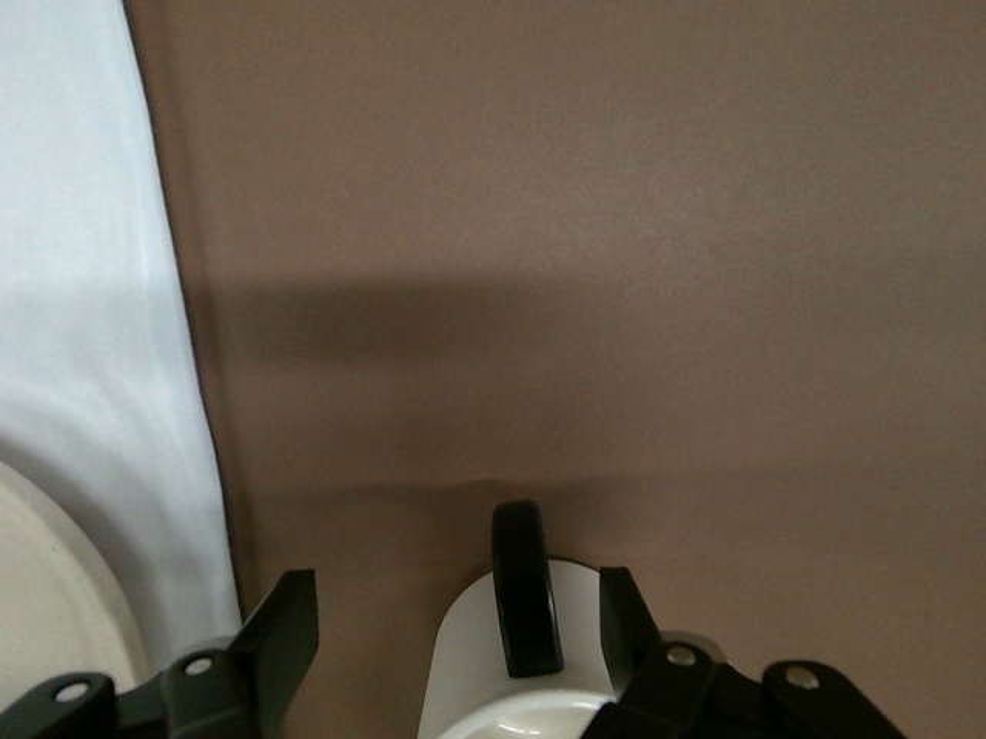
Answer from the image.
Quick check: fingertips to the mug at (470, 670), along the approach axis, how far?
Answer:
1.5 cm
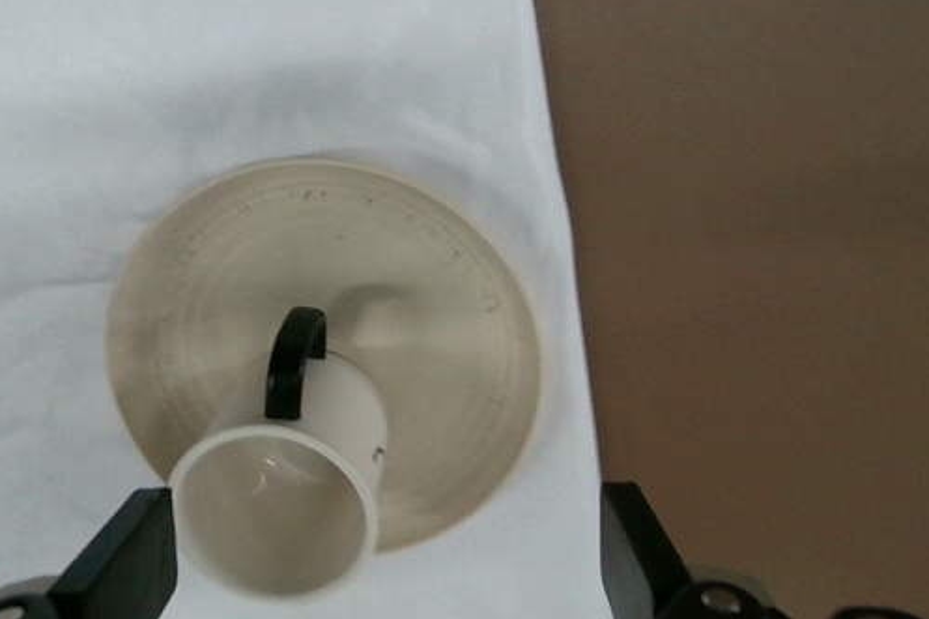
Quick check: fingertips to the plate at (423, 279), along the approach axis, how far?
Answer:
22.1 cm
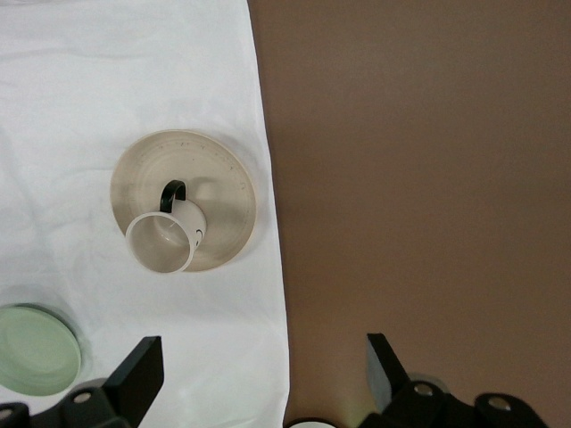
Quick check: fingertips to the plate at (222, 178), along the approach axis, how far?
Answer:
38.7 cm
